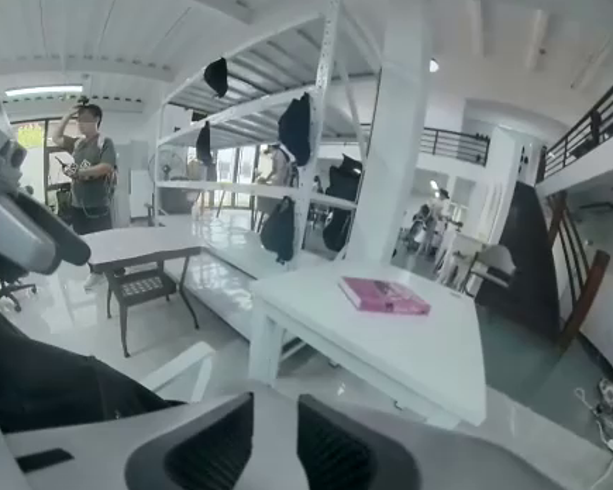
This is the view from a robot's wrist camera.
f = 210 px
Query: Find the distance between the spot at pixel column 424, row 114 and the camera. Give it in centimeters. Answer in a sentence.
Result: In camera coordinates, the spot at pixel column 424, row 114 has a depth of 112.5 cm.
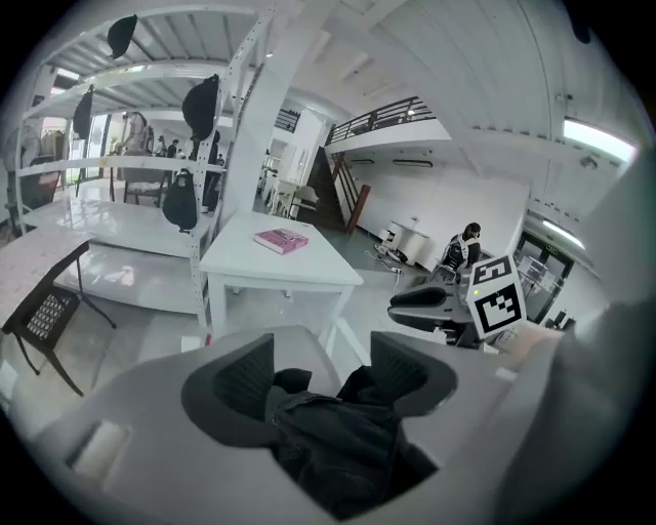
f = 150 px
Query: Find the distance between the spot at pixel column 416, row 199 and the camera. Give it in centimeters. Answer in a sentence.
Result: In camera coordinates, the spot at pixel column 416, row 199 has a depth of 360.7 cm.
